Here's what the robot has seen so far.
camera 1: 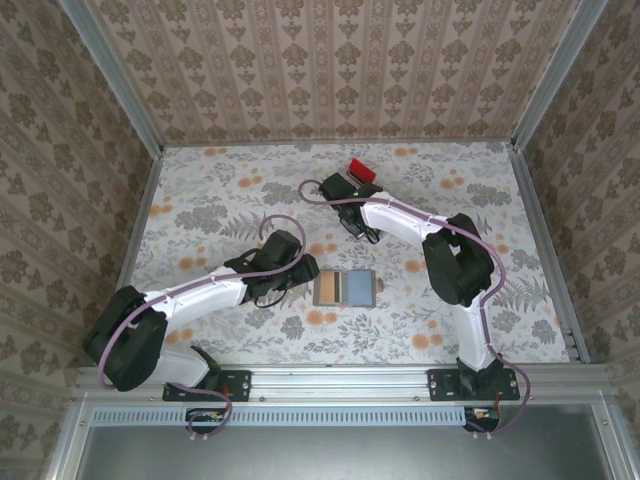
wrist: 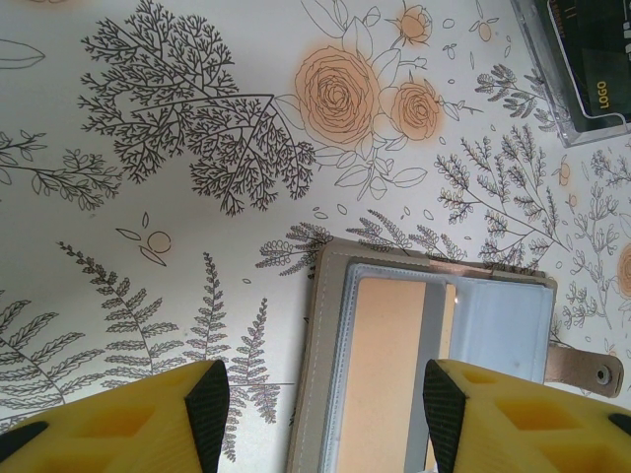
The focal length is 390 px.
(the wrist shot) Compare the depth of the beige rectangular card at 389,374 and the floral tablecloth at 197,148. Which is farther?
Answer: The beige rectangular card, I'd say.
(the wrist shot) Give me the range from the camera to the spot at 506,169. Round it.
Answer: The camera is 21 cm from the spot at 506,169.
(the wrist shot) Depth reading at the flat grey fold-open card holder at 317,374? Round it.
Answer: About 15 cm.
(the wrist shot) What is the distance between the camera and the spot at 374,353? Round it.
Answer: Roughly 16 cm from the viewpoint.
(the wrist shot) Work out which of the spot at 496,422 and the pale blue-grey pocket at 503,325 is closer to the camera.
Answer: The nearer one is the spot at 496,422.
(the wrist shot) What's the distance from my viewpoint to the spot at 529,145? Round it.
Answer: Maybe 22 cm.
